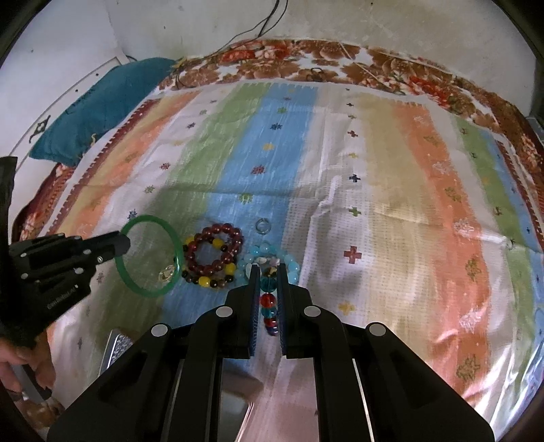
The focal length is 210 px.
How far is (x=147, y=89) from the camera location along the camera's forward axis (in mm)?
581

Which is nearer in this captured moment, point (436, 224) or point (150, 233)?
point (436, 224)

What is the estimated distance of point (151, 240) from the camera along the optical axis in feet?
0.86

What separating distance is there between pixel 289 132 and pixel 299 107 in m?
0.10

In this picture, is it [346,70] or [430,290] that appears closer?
[430,290]

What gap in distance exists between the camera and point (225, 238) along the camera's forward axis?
254 mm

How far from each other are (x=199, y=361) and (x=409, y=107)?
601 mm

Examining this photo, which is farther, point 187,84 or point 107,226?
point 187,84

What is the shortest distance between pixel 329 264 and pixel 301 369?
113 millimetres

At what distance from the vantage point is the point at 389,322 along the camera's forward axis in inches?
6.81

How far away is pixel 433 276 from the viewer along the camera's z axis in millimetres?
187

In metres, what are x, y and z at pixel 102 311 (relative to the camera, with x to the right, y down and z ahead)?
(-0.233, 0.124, 0.198)

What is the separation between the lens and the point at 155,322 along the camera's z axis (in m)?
0.20

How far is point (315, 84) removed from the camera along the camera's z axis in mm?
463

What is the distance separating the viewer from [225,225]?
0.839 ft

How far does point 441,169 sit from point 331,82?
1.219 feet

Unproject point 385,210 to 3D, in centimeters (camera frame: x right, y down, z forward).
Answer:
(14.6, -1.4, 23.9)
